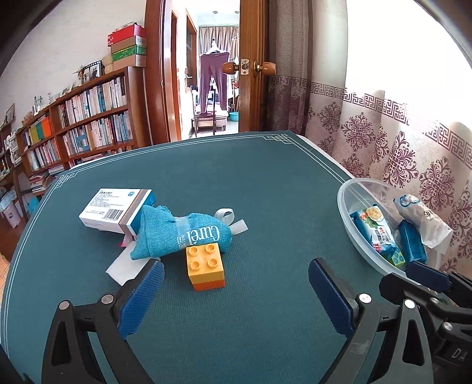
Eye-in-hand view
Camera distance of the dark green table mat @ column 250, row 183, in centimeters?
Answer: about 31.6 cm
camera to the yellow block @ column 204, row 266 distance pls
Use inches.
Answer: about 6.0 in
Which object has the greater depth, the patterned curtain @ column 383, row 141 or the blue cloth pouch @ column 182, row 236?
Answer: the patterned curtain
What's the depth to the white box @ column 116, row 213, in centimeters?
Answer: about 18.4 cm
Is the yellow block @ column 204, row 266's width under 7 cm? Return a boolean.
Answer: true
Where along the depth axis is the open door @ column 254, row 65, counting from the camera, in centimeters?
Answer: about 46.1 cm
